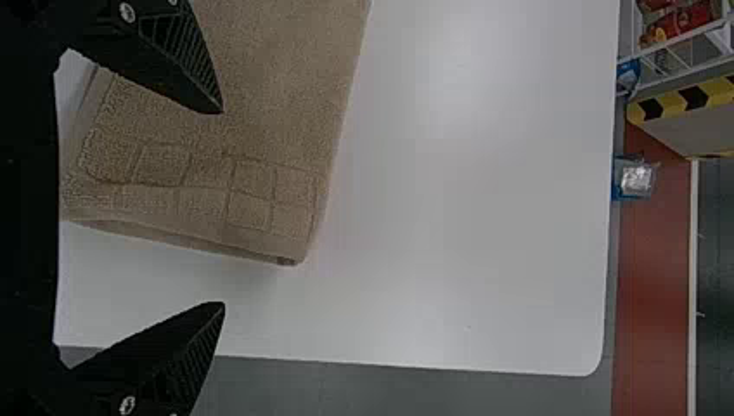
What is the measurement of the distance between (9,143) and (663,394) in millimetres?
2889

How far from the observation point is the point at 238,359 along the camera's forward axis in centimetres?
102.1

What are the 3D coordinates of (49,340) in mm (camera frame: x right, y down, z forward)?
(-79, 33, 91)

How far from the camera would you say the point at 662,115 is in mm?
2050

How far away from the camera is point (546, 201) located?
44.6cm

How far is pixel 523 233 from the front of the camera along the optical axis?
1.383 feet

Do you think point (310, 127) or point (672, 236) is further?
point (672, 236)

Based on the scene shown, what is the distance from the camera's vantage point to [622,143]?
2115 millimetres

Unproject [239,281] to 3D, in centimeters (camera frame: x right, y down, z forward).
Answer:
(-9.5, 5.4, 26.9)

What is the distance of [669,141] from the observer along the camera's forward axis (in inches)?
90.95

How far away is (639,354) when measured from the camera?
2029 millimetres

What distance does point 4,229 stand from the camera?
0.087m

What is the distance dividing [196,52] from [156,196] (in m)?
0.108

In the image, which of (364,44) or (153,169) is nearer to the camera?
(153,169)

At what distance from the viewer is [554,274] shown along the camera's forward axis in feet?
1.451

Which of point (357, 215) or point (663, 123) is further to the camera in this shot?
point (663, 123)

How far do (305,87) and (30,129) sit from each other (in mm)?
213

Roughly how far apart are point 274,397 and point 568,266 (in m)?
0.920

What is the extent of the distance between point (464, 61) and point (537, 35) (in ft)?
0.456

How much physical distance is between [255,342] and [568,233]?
0.384 meters

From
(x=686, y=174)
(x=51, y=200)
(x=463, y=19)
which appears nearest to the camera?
(x=51, y=200)

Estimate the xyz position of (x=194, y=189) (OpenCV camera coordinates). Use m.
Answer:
(-0.113, -0.011, 0.237)

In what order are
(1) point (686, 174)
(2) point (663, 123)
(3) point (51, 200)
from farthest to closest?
(1) point (686, 174) → (2) point (663, 123) → (3) point (51, 200)
